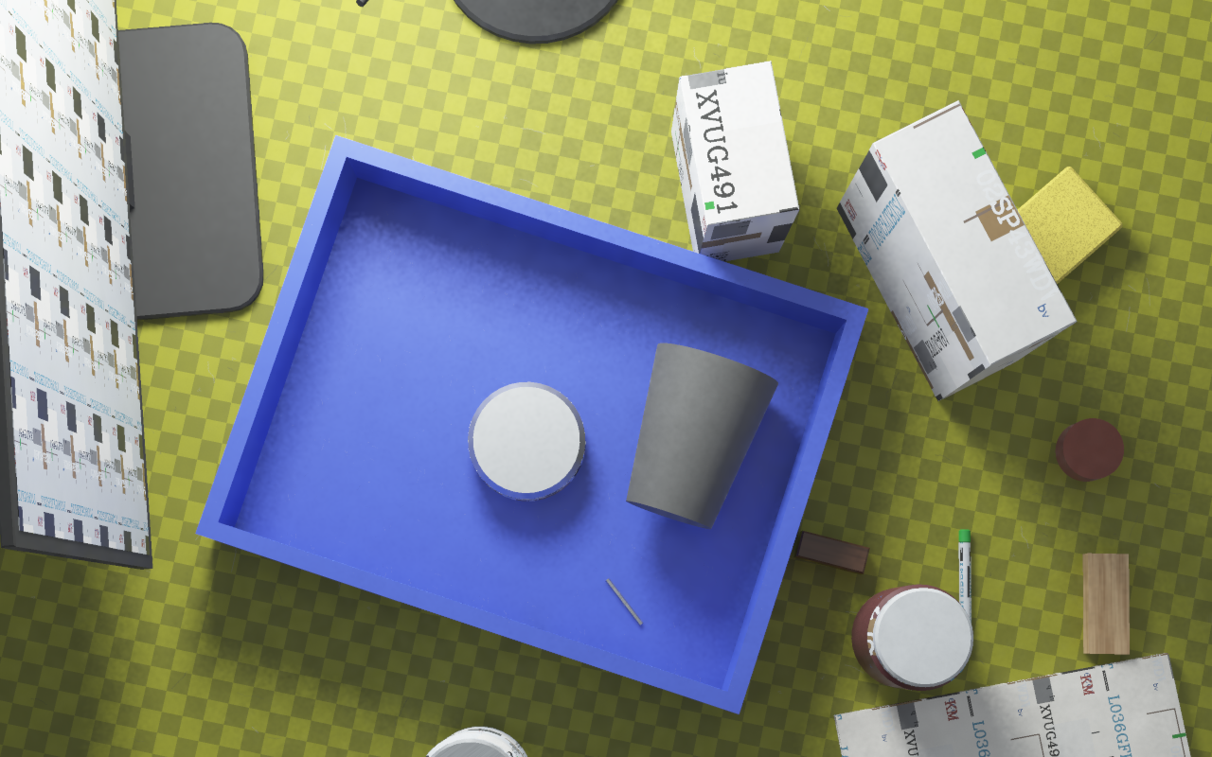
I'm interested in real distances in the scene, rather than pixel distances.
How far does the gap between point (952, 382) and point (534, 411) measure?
11.76 inches

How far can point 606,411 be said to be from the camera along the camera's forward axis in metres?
1.631

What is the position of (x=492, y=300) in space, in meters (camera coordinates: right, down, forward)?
(-0.084, -0.058, 1.640)

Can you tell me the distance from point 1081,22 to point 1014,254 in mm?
323

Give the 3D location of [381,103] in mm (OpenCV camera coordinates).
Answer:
(-169, -207, 1660)

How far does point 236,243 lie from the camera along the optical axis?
5.371 ft

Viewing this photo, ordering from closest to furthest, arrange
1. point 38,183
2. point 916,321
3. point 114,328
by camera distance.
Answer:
point 38,183 < point 114,328 < point 916,321

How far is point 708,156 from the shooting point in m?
1.488

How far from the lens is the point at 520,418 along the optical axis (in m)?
1.595

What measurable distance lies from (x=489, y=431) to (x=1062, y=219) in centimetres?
44.9

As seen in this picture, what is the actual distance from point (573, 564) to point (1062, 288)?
0.418 meters

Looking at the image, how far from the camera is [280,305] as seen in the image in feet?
5.138

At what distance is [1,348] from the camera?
118.6cm

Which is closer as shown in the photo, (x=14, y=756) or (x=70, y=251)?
(x=70, y=251)

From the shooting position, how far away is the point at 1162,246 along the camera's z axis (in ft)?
5.416

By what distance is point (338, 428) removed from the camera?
1.628 metres

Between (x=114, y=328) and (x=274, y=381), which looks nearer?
(x=114, y=328)

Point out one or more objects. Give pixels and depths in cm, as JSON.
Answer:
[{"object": "block", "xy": [831, 553], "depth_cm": 160.2}, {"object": "jar", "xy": [913, 637], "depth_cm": 149.6}]
